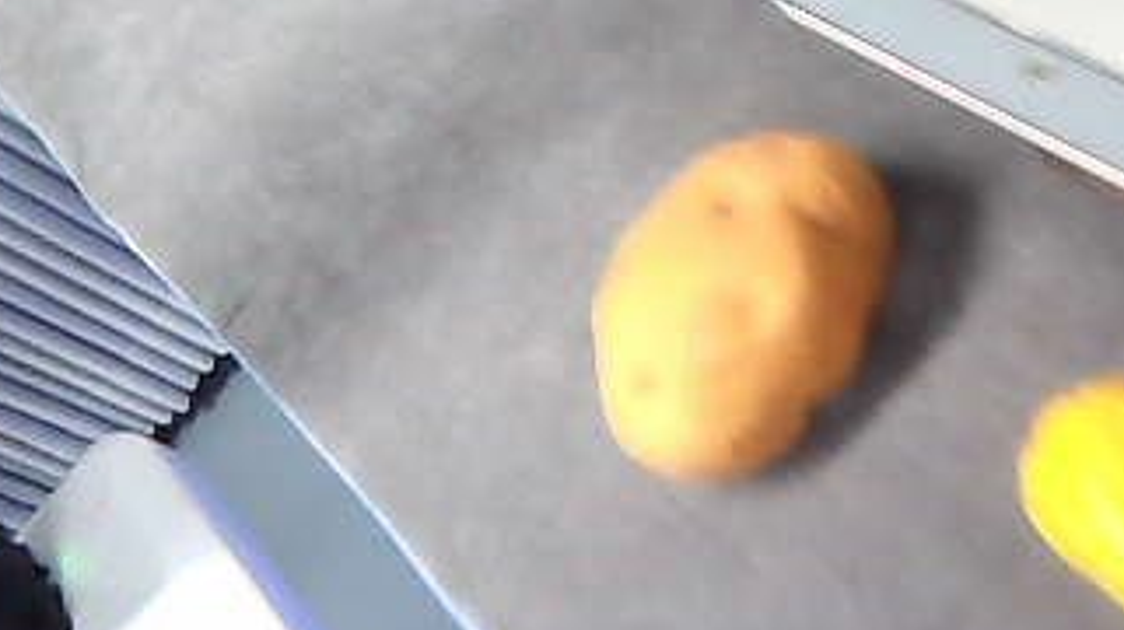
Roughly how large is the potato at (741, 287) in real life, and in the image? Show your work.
True size: about 8.9 cm
Edges: (674, 475), (798, 133)
Size in pixels = sqrt((798 - 674)^2 + (475 - 133)^2) = 364 px
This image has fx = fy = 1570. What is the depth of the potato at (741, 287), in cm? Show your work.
Distance = focal length * true size / size in pixels = 1570 * 8.9 / 364 = 38.4 cm
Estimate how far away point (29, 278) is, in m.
1.625
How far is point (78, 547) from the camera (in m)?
0.558
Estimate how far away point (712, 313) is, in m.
0.370
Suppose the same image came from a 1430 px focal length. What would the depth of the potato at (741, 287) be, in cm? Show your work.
Distance = focal length * true size / size in pixels = 1430 * 8.9 / 364 = 35.0 cm
